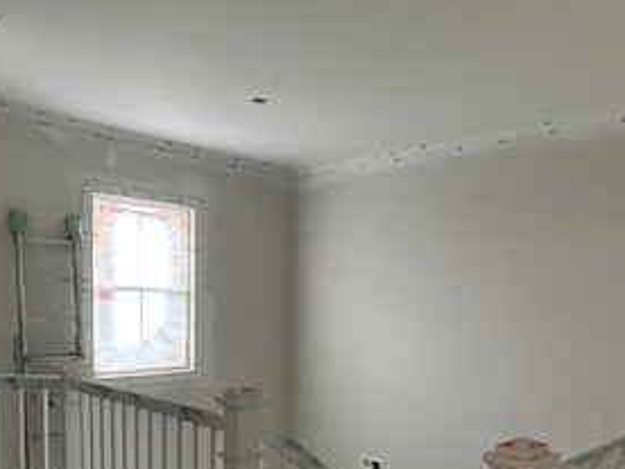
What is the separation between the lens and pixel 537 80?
10.7 ft

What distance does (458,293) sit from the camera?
441 centimetres

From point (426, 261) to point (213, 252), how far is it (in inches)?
74.5

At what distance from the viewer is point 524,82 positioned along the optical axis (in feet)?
10.8

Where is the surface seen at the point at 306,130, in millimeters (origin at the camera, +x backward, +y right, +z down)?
(-4574, 26, -723)

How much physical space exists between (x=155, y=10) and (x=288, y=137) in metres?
1.90

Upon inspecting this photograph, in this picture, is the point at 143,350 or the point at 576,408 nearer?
the point at 576,408

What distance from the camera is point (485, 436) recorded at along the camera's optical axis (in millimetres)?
4063

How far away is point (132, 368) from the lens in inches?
193

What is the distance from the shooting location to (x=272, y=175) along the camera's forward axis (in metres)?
5.83

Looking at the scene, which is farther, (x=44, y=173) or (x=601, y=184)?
(x=44, y=173)

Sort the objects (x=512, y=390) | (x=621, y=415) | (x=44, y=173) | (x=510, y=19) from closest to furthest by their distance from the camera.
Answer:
(x=510, y=19), (x=621, y=415), (x=512, y=390), (x=44, y=173)

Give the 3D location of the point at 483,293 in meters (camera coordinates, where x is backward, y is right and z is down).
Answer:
(-4.22, 1.32, 0.45)

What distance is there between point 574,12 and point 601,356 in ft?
7.00

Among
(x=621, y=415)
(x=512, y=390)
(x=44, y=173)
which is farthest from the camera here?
(x=44, y=173)

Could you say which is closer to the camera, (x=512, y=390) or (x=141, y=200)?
(x=512, y=390)

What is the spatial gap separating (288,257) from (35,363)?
233cm

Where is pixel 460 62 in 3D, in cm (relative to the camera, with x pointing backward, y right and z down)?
(-313, 81, -88)

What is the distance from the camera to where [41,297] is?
458 centimetres

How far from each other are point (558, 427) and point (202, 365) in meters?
3.06

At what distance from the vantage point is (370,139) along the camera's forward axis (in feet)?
15.4

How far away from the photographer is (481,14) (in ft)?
8.61

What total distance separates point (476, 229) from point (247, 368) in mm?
2532
